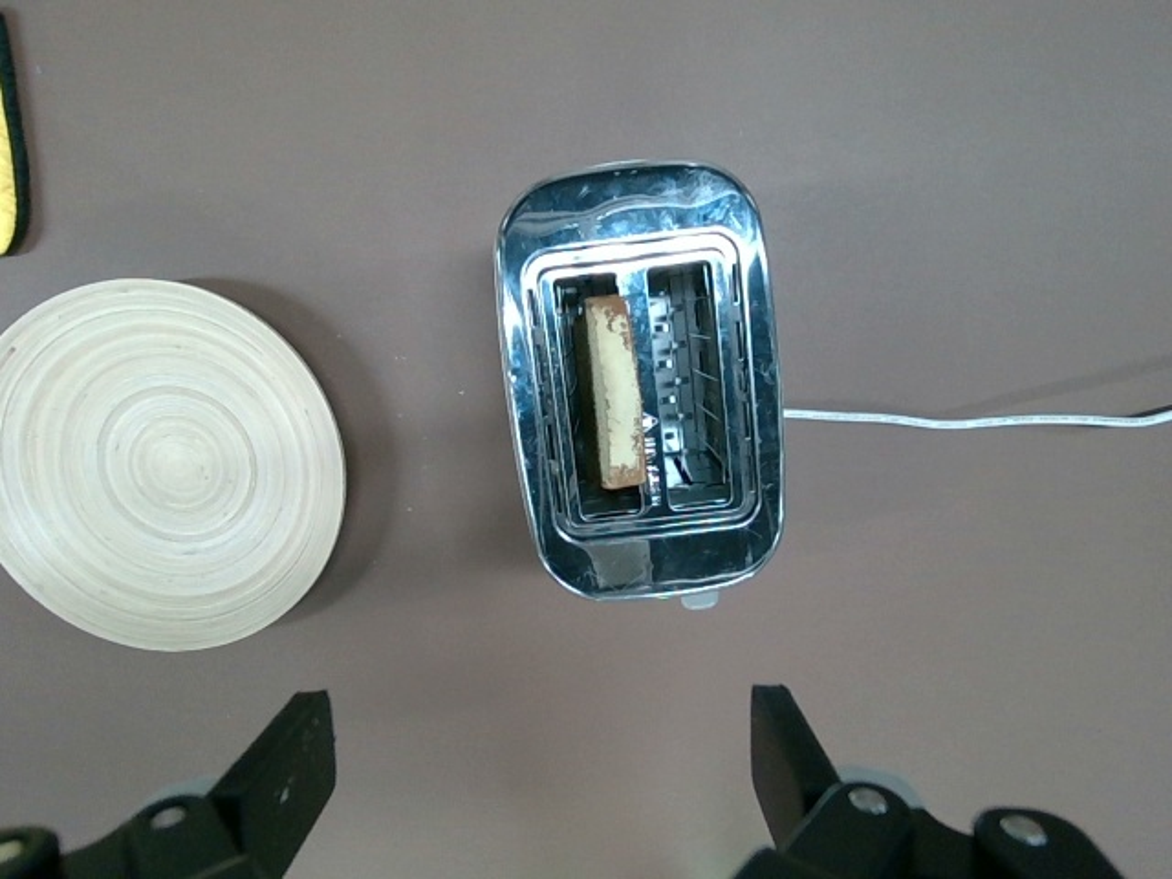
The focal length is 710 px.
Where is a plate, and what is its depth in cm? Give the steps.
Position in the image: (173, 466)
Edges: (173, 282), (173, 649)
Apparent size = 649 - 282 = 367 px
True size ≈ 30.0 cm
Depth = focal length × true size / apparent size = 710 × 30.0 / 367 = 58.0 cm
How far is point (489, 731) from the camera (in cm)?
63.6
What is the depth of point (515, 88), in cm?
54.1
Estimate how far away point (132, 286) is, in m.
0.53
